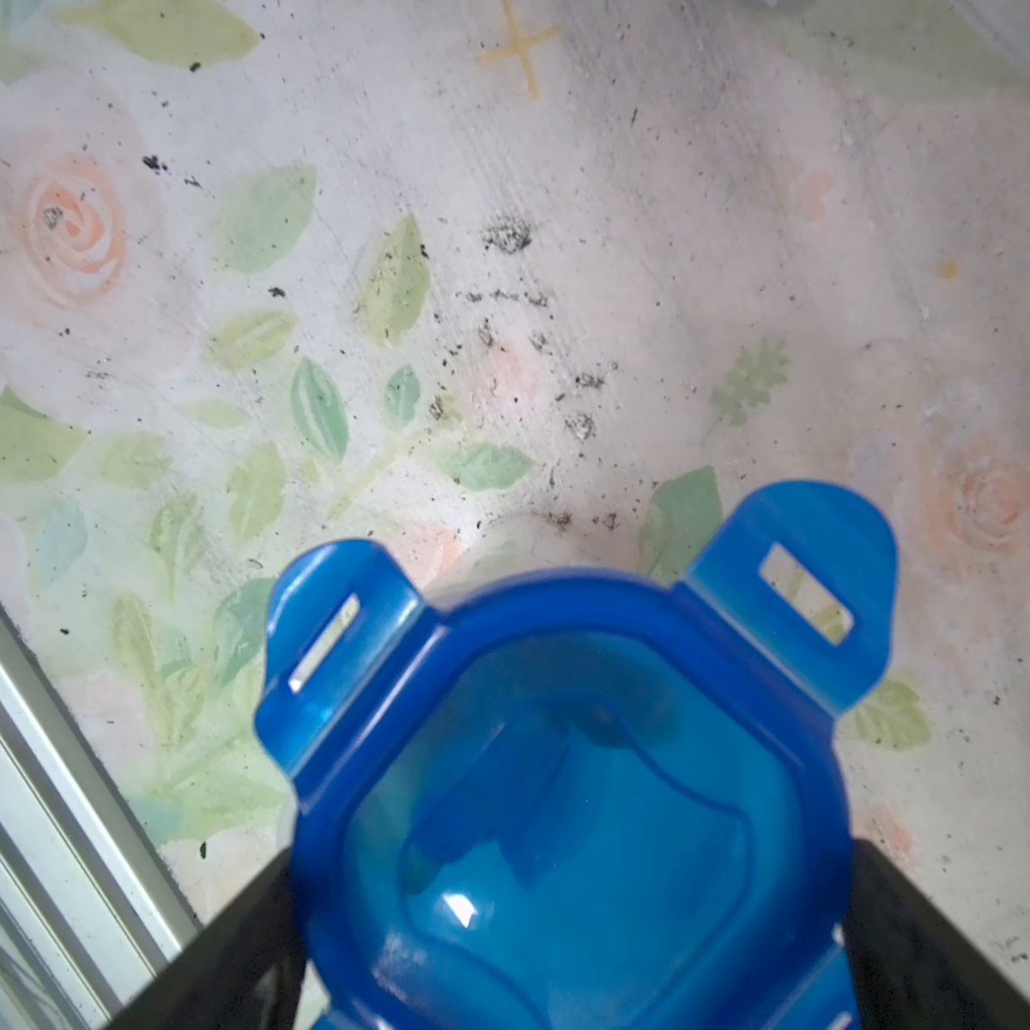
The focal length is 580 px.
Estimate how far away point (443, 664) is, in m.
0.08
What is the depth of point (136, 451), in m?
0.23
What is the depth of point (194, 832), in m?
0.25
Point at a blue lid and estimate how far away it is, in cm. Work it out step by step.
Position in the image: (554, 756)
Opposite edges: (273, 756), (833, 756)
Span in the image = 833 - 273 = 560 px
True span ≈ 8.1 cm
Depth = focal length · true span / span in the image = 580 · 8.1 / 560 = 8.4 cm
